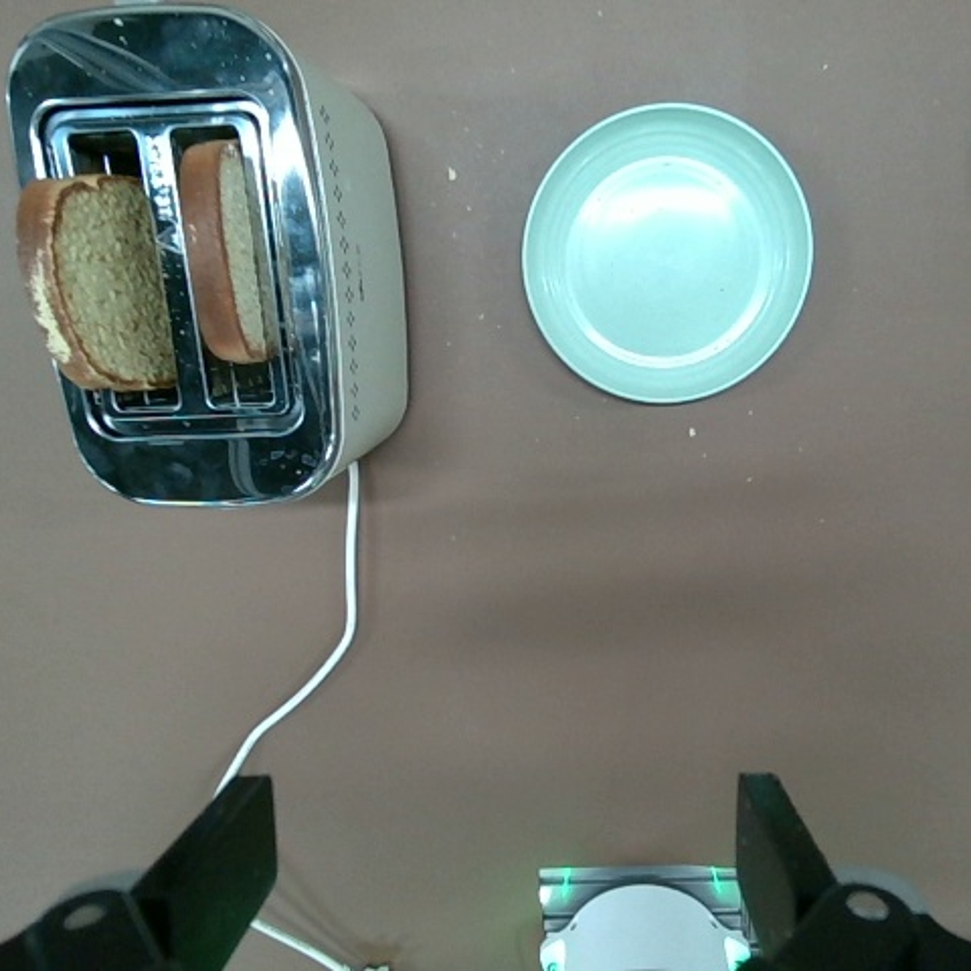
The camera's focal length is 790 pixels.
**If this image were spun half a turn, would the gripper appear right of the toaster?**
No

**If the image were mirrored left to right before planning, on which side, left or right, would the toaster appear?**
Right

